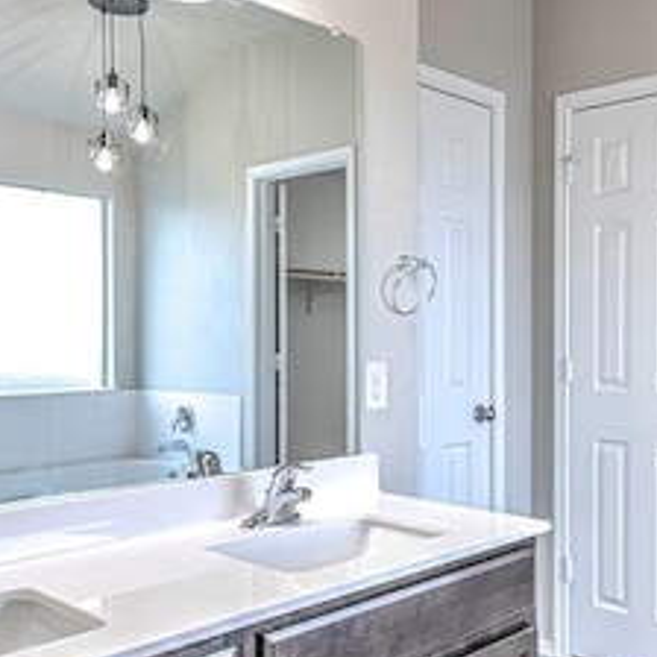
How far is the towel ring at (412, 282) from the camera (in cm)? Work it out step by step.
Opposite edges: (408, 253), (408, 318)
Actual span ≈ 17.4 cm
Apparent span = 318 − 253 = 65 px
Focal length ≈ 860 px
Distance = focal length × actual span ÷ apparent span = 860 × 17.4 ÷ 65 = 230.2 cm
